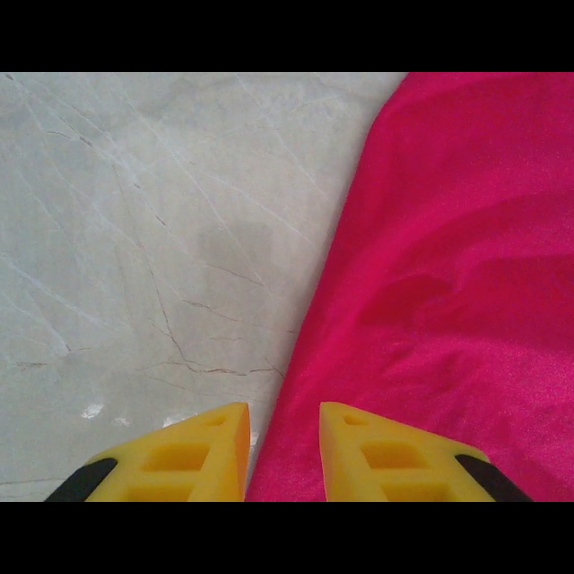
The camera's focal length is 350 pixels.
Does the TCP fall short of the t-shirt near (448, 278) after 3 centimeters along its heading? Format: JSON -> {"result": true}
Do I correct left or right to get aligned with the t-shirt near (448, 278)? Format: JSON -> {"result": "right"}
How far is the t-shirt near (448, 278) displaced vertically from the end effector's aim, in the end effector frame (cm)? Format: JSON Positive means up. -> {"up_cm": 1.1}
